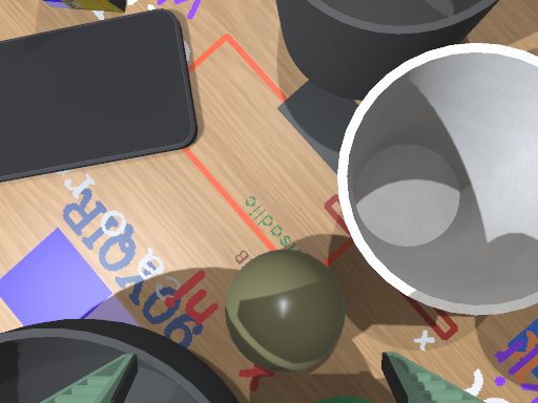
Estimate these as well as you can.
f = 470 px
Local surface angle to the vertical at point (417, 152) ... 90 degrees
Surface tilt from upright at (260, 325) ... 69 degrees
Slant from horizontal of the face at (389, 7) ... 0 degrees
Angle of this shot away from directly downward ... 5 degrees
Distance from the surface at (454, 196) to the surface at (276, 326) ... 118 mm
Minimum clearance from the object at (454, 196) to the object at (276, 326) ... 22 mm
